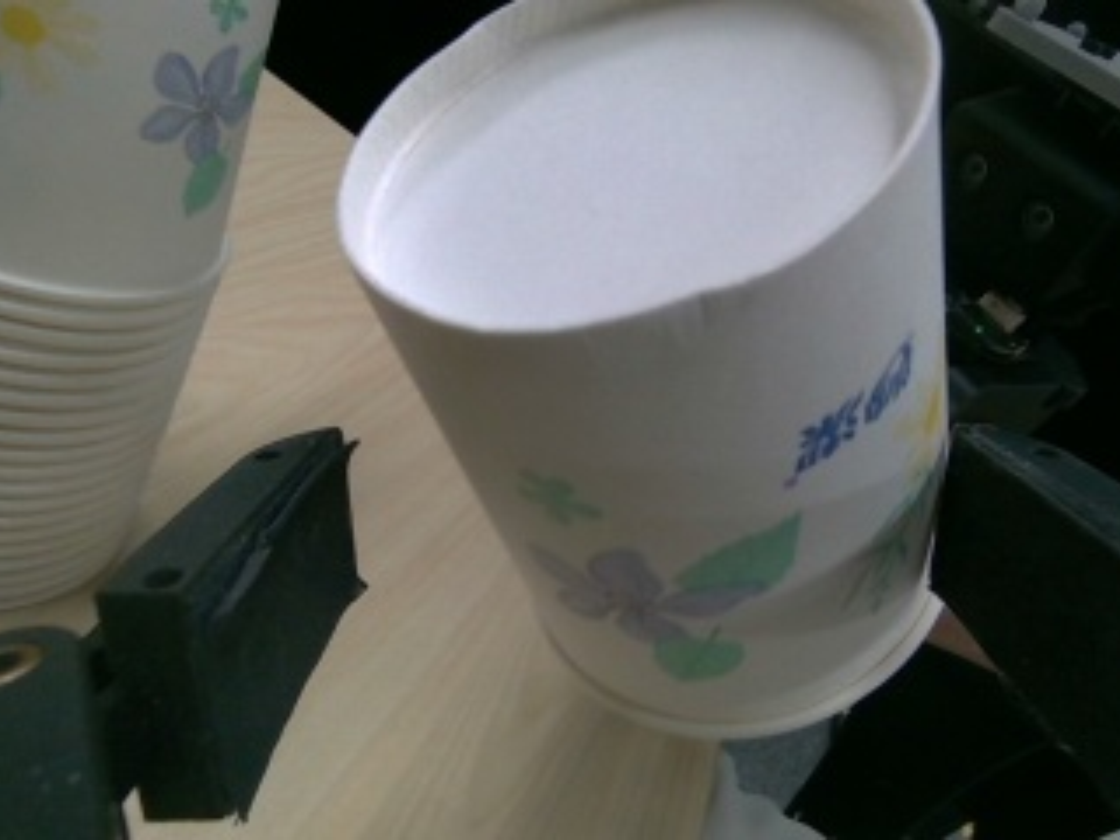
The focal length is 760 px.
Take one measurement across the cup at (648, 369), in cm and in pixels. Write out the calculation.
Actual span ≈ 5.4 cm
Edge pixels: (407, 369), (943, 369)
Apparent span = 943 − 407 = 536 px
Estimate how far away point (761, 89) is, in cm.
6.9
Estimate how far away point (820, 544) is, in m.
0.081
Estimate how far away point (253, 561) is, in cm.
7.3
